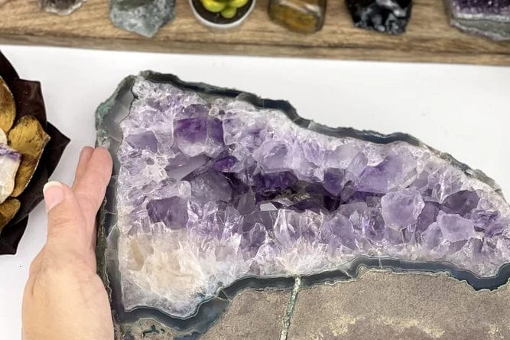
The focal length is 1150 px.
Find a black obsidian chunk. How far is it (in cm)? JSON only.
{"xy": [381, 4], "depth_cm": 71.0}
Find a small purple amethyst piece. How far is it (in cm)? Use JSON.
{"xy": [481, 0], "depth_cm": 70.6}
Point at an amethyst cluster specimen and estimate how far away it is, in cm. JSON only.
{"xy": [296, 250], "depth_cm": 60.3}
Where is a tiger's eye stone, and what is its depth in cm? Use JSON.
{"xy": [297, 7], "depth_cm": 70.1}
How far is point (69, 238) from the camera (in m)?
0.61
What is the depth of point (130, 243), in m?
0.61
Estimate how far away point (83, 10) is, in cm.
71.6
